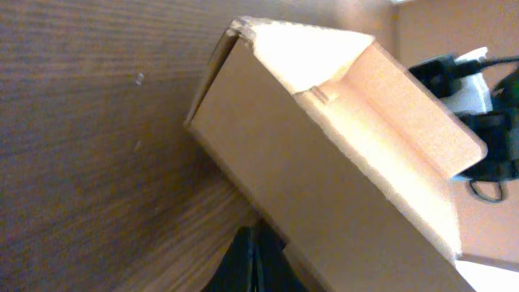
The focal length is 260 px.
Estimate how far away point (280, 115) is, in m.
0.074
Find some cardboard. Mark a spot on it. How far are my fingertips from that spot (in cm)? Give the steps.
Where the fingertips would meet: at (257, 239), depth ≈ 9.5 cm
Cardboard: at (339, 147), depth ≈ 7.2 cm
Forward = object depth − fingertip depth = 7.2 − 9.5 = -2.3 cm
Right of the fingertips ≈ 2.3 cm
Down from the fingertips ≈ -3.4 cm
Straight-line distance = √(forward² + right² + down²) = √((-2.3)² + 2.3² + (-3.4)²) = 4.7 cm
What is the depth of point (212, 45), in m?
0.129
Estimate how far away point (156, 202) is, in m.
0.103
